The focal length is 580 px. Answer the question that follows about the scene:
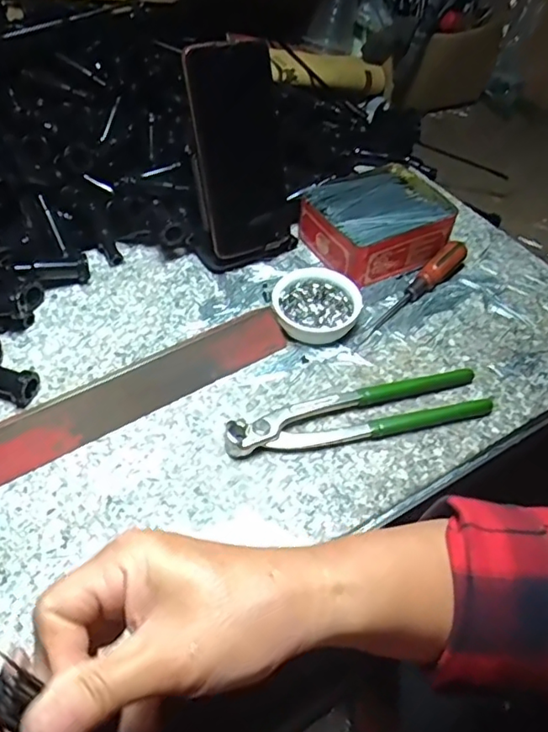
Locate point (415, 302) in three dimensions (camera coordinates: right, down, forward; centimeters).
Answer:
(12.7, -5.7, 52.2)

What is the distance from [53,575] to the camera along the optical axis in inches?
13.79

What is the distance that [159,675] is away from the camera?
20.7 cm

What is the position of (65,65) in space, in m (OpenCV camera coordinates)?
(-0.200, -0.289, 0.560)

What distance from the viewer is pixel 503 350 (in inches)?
19.31

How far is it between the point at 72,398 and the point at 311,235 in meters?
0.276

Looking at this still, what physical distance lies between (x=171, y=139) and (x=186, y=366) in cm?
26.6

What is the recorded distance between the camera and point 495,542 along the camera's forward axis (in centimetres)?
27.6

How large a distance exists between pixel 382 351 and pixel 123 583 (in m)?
0.314

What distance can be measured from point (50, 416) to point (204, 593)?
0.221m

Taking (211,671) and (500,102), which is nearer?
(211,671)

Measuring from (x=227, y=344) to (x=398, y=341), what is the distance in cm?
14.6

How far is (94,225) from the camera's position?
546 mm

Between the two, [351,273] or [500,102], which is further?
[500,102]

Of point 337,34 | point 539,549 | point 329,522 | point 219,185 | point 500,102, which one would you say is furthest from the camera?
point 500,102

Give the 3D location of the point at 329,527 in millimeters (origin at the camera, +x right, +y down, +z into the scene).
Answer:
(36, 105, 380)

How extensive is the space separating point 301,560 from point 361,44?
739 millimetres

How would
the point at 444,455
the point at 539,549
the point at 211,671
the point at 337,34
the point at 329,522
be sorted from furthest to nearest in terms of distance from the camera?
the point at 337,34 → the point at 444,455 → the point at 329,522 → the point at 539,549 → the point at 211,671

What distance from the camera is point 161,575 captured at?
223 millimetres

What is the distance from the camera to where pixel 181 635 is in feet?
0.701

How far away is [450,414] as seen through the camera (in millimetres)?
437

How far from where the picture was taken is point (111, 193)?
22.13 inches
